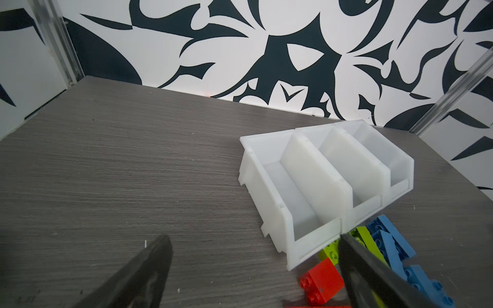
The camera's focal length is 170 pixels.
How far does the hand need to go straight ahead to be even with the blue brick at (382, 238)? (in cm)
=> I'd say 12.2 cm.
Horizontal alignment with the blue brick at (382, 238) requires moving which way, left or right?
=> From what I can see, right.
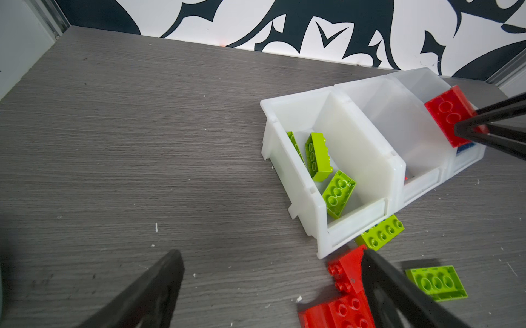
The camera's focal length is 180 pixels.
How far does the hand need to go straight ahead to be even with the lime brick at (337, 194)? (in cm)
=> I'd say 15.0 cm.
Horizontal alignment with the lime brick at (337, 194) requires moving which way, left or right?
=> From what I can see, right.
